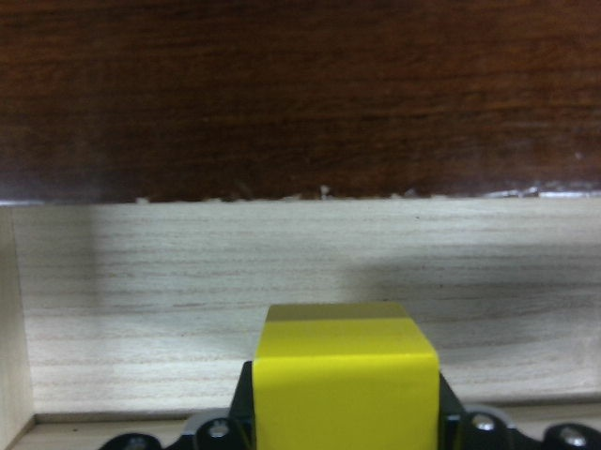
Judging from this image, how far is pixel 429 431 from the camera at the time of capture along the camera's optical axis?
4.66 inches

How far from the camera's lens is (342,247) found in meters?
0.201

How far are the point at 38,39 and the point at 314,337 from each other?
0.346 feet

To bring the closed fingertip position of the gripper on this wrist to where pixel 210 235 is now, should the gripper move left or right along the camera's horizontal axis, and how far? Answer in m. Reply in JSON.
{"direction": "left", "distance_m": 0.055}

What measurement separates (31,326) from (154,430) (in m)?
0.076

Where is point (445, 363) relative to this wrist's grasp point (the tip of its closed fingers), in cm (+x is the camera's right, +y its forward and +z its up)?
(5.5, 4.7, -0.8)

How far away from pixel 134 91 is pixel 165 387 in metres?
0.151

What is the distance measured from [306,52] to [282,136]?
0.021 meters

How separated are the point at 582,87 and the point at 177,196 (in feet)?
0.343

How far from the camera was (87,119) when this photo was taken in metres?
0.107

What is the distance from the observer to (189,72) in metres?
0.106

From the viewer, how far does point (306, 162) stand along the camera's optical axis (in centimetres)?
10.8

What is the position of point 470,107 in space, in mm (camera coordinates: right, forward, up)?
(41, 108, 30)

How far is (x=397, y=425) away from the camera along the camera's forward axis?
117mm

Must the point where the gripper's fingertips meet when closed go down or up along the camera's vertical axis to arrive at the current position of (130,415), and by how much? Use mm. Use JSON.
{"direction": "down", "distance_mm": 34}

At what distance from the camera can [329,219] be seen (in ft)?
0.654

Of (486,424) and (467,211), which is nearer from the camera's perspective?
(486,424)

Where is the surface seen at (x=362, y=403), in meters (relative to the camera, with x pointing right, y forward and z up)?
(0.016, 0.115, -0.047)

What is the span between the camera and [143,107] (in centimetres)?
10.7

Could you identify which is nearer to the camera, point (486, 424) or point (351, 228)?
point (486, 424)

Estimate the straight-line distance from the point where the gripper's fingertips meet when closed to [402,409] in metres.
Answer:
0.047

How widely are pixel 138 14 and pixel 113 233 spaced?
11.9cm

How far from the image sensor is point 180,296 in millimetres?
203

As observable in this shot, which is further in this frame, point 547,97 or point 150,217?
point 150,217

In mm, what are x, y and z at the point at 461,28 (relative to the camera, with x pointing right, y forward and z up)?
(39, 106, 49)
